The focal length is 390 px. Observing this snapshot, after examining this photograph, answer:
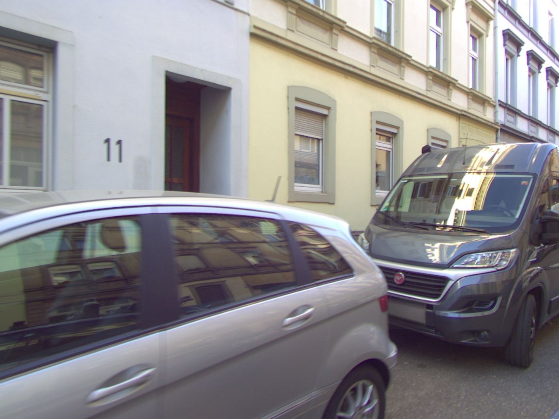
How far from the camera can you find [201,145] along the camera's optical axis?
7131 mm

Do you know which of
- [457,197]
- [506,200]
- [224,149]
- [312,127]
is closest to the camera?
[506,200]

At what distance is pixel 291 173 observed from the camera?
7331 millimetres

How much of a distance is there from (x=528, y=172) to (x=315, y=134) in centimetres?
417

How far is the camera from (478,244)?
12.8 ft

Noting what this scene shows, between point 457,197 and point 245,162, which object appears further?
point 245,162

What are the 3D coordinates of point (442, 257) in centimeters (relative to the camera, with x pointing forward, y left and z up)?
(398, -166, -47)

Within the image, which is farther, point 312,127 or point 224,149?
point 312,127

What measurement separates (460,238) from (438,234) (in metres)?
0.23

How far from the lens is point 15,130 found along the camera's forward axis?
4.95 meters

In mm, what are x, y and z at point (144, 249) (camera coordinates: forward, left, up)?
(2944, 1042, -298)

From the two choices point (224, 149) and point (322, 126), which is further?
point (322, 126)

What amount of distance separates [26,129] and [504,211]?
19.8ft

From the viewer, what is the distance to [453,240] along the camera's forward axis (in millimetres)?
4044

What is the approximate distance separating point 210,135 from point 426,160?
3652 mm

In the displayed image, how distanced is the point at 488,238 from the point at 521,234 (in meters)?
0.32

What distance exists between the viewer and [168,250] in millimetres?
3106

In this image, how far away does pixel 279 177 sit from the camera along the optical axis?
714cm

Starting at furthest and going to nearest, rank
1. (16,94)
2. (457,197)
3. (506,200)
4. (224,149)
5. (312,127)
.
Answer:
(312,127)
(224,149)
(457,197)
(506,200)
(16,94)

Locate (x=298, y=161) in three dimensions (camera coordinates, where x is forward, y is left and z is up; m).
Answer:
(7.68, -0.37, 0.92)

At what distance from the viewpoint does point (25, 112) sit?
5023 mm

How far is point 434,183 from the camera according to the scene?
6584 millimetres

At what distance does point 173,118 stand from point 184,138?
1.31 feet
